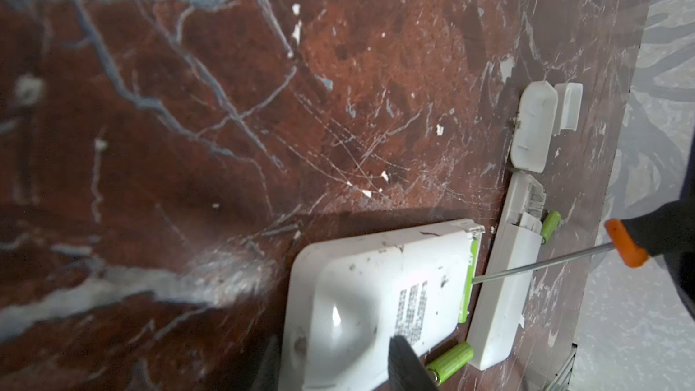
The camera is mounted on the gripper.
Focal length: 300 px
the screwdriver horizontal side vs hand = right
forward reach from fingertips to the screwdriver (centimetres) = 4
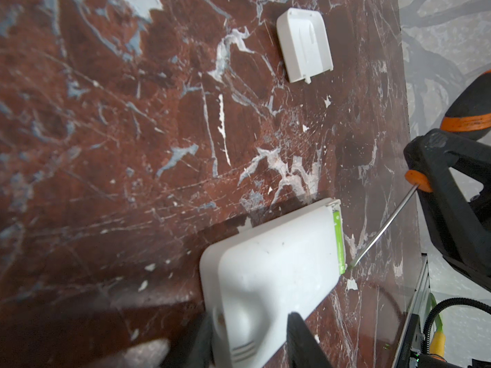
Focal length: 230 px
the screwdriver horizontal side vs hand = right
forward reach from fingertips to the screwdriver (centimetres) = 8
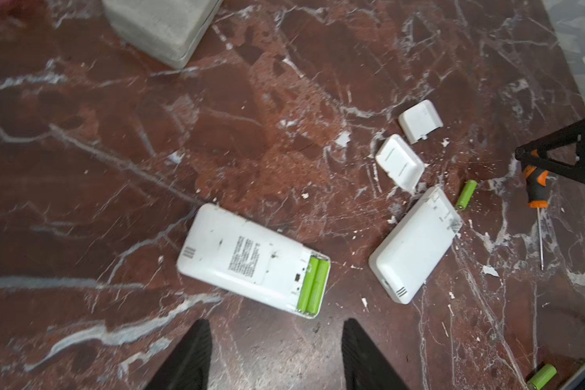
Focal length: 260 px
the orange screwdriver horizontal side vs hand = right
forward reach from fingertips to the orange screwdriver (centimetres) = 24
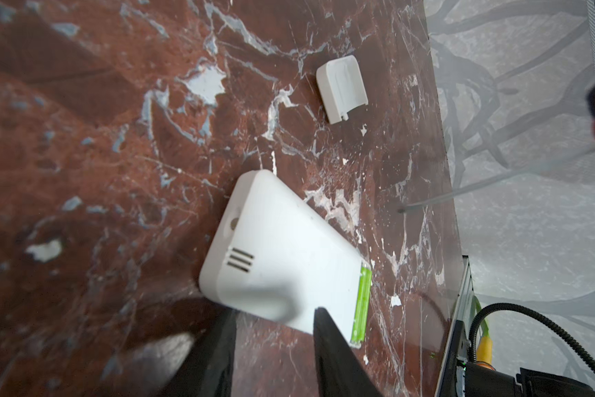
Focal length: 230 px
the slim lime-green battery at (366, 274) horizontal side vs hand = right
forward reach from fingertips to the slim lime-green battery (centimetres) = 5
